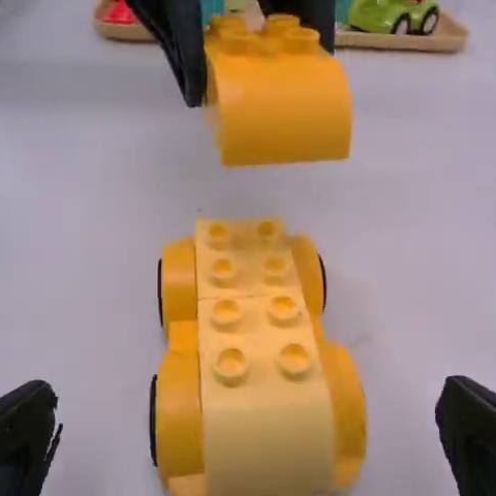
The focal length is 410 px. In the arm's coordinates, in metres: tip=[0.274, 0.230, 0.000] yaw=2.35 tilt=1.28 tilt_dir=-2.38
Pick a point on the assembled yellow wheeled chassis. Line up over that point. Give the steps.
Assembled yellow wheeled chassis: at (260, 382)
Going straight down, the gripper lands at: (248, 404)
Offset right in the picture ≈ 0.004 m
Offset up in the picture ≈ 0.005 m
Picture right, in the arm's axes = (cos(yaw), sin(yaw)) = (cos(2.35), sin(2.35)) = (-0.703, 0.711)
Picture up, in the arm's axes = (-sin(yaw), cos(yaw)) = (-0.711, -0.703)
Move = offset right × picture right + offset up × picture up = 0.004 × (-0.703, 0.711) + 0.005 × (-0.711, -0.703) = (-0.006, -0.001) m
Goal = tip + move = (0.274, 0.230) + (-0.006, -0.001) = (0.268, 0.229) m
Length of the move = √((-0.006)² + (-0.001)²) = 0.006 m
Already lined up (within 0.02 m)? 0.006 < 0.02, so yes
